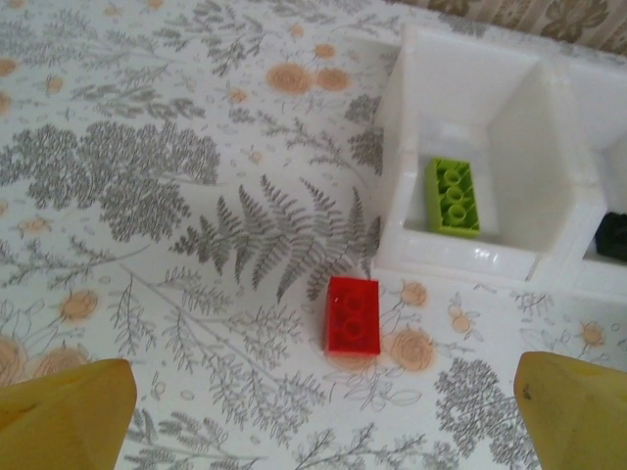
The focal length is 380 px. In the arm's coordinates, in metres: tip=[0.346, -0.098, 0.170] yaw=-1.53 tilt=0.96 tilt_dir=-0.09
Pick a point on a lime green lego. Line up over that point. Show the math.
Lime green lego: at (452, 203)
Spot straight below the gripper: (277, 415)
Error right in the picture ≈ 0.123 m
Error up in the picture ≈ 0.142 m
Picture right, in the arm's axes = (cos(yaw), sin(yaw)) = (cos(-1.53), sin(-1.53)) = (0.041, -0.999)
Picture up, in the arm's axes = (-sin(yaw), cos(yaw)) = (0.999, 0.041)
Move = error right × picture right + error up × picture up = 0.123 × (0.041, -0.999) + 0.142 × (0.999, 0.041) = (0.147, -0.117) m
New position = tip + move = (0.346, -0.098) + (0.147, -0.117) = (0.493, -0.215) m
Length of the move = √(0.147² + (-0.117)²) = 0.188 m
Already lined up (within 0.02 m)? 0.188 ≥ 0.02, so no
